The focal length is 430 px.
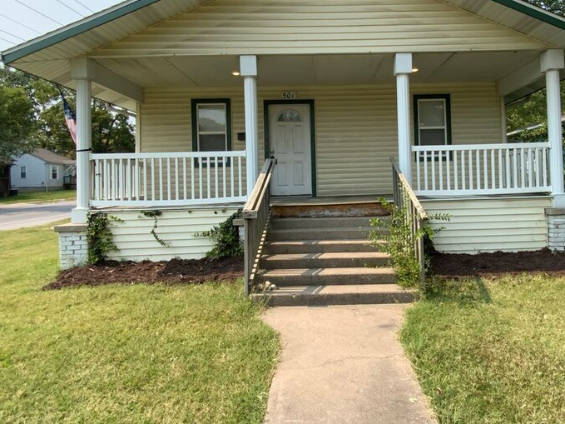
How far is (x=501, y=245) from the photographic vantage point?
6.76 metres

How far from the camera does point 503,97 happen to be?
8.91m

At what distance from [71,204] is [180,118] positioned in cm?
2320

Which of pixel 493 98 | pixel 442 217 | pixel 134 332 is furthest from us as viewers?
pixel 493 98

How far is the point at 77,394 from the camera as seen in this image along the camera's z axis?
3454 millimetres

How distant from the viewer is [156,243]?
738 cm

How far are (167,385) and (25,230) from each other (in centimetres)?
1380

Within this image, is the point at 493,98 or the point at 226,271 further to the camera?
the point at 493,98

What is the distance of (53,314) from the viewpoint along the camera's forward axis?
5369 millimetres

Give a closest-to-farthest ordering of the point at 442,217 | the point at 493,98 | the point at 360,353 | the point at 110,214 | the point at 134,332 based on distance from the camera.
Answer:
the point at 360,353 < the point at 134,332 < the point at 442,217 < the point at 110,214 < the point at 493,98

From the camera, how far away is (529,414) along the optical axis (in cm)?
269

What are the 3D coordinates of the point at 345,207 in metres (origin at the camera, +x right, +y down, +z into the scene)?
(1.11, -0.09, 7.18)

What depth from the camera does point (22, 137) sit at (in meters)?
36.9

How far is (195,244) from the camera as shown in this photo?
7.31 meters

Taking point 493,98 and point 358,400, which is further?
point 493,98

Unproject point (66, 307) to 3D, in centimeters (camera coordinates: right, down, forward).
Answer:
(-253, 110, 559)

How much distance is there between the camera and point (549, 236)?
6.61 m

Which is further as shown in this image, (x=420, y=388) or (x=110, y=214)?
(x=110, y=214)

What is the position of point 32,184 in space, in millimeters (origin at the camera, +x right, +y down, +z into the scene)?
(-27702, -3453, 51985)

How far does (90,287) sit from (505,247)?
6350 mm

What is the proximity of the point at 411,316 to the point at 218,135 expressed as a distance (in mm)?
6485

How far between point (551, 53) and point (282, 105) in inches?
213

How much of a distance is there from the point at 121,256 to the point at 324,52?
4.70 m
